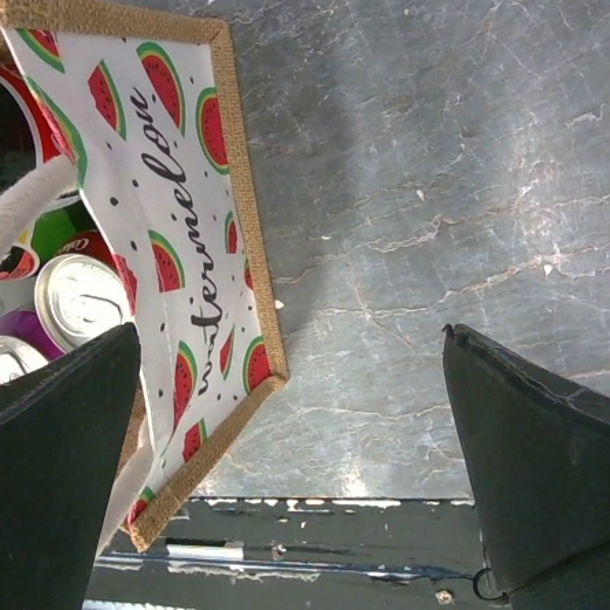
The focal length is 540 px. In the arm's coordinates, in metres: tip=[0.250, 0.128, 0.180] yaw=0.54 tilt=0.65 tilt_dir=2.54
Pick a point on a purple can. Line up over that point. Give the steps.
Purple can: pixel (19, 322)
Where the gripper would land: (380, 225)
Error right in the picture ≈ -0.160 m
Error up in the picture ≈ -0.037 m
Picture right, in the arm's axes = (cos(yaw), sin(yaw)) = (cos(0.54), sin(0.54)) = (0.858, 0.514)
Picture up, in the arm's axes = (-sin(yaw), cos(yaw)) = (-0.514, 0.858)
Move = error right · picture right + error up · picture up = -0.160 · (0.858, 0.514) + (-0.037) · (-0.514, 0.858) = (-0.118, -0.114) m
Target = tip + move = (0.250, 0.128) + (-0.118, -0.114) = (0.132, 0.014) m
Distance to move = √((-0.118)² + (-0.114)²) = 0.164 m
Already lined up (within 0.02 m)? 0.164 ≥ 0.02, so no
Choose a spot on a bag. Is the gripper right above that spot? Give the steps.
Bag: pixel (129, 82)
Where the gripper would land: (380, 225)
Error right in the picture ≈ -0.093 m
Error up in the picture ≈ 0.074 m
Picture right, in the arm's axes = (cos(yaw), sin(yaw)) = (cos(0.54), sin(0.54)) = (0.858, 0.514)
Picture up, in the arm's axes = (-sin(yaw), cos(yaw)) = (-0.514, 0.858)
Move = error right · picture right + error up · picture up = -0.093 · (0.858, 0.514) + 0.074 · (-0.514, 0.858) = (-0.118, 0.016) m
Target = tip + move = (0.250, 0.128) + (-0.118, 0.016) = (0.132, 0.144) m
Distance to move = √((-0.118)² + 0.016²) = 0.119 m
Lined up (within 0.02 m)? 0.119 ≥ 0.02, so no
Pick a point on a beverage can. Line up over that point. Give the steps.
Beverage can: pixel (81, 300)
Where the gripper would land: (380, 225)
Error right in the picture ≈ -0.112 m
Error up in the picture ≈ -0.017 m
Picture right, in the arm's axes = (cos(yaw), sin(yaw)) = (cos(0.54), sin(0.54)) = (0.858, 0.514)
Picture up, in the arm's axes = (-sin(yaw), cos(yaw)) = (-0.514, 0.858)
Move = error right · picture right + error up · picture up = -0.112 · (0.858, 0.514) + (-0.017) · (-0.514, 0.858) = (-0.087, -0.072) m
Target = tip + move = (0.250, 0.128) + (-0.087, -0.072) = (0.163, 0.056) m
Distance to move = √((-0.087)² + (-0.072)²) = 0.113 m
Already lined up (within 0.02 m)? 0.113 ≥ 0.02, so no
